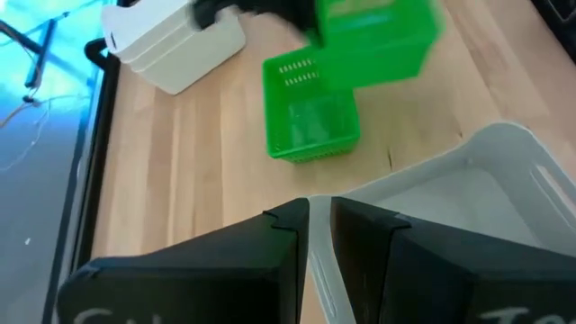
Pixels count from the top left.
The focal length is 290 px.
In the pointing direction, the distance still to close between the jaws and the white basket at [492, 189] is 0.176 metres.
The approach depth from the fingertips to the green basket at [312, 125] is about 0.295 metres.
The TCP must translate sideways to align with the white basket at [492, 189], by 0.198 metres right.
